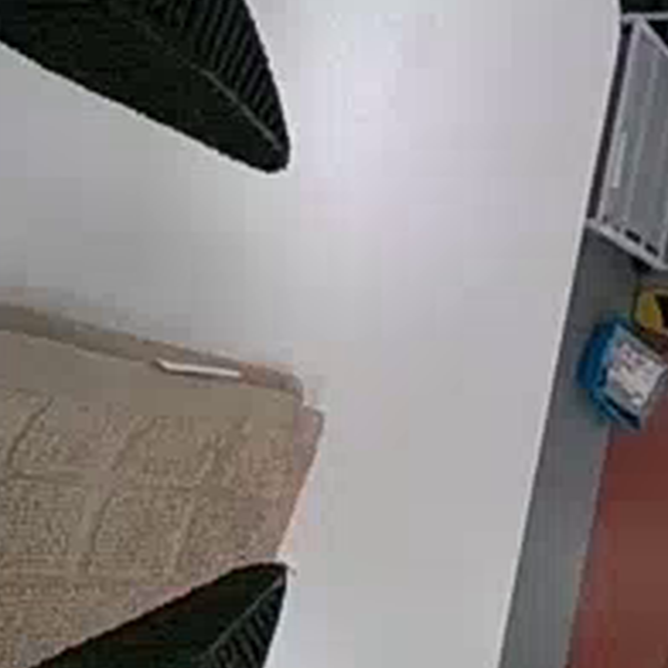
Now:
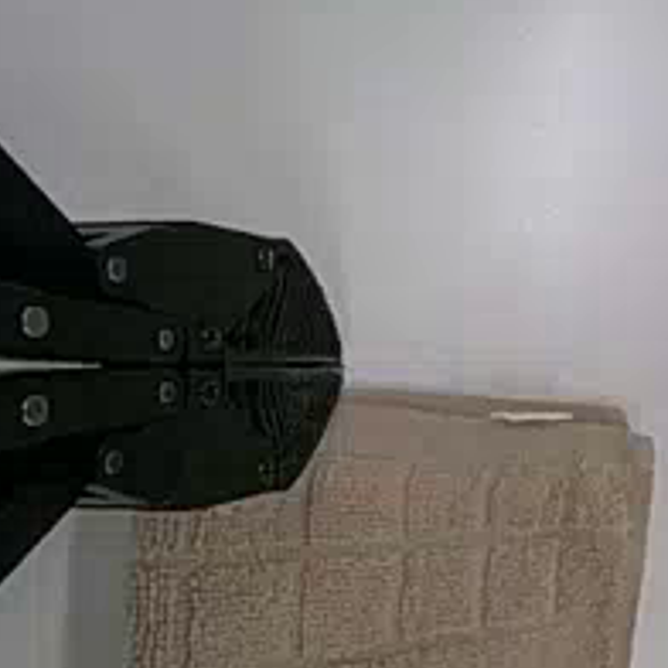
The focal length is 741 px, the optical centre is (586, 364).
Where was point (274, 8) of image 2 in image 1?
out of view
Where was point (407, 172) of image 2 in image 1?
out of view
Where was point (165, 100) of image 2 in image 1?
out of view
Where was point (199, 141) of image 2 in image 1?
out of view
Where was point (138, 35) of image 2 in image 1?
out of view
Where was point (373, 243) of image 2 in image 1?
out of view
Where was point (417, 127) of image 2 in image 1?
out of view
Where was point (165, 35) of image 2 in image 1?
out of view
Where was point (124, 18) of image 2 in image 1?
out of view
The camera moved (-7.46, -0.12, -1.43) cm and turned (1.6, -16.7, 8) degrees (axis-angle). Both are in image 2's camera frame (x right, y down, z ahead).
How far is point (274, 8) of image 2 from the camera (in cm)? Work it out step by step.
In image 1: out of view, so can't triangulate
Estimated depth ≈ 20.7 cm
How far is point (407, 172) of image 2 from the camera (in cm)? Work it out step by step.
In image 1: out of view, so can't triangulate
Estimated depth ≈ 23.3 cm
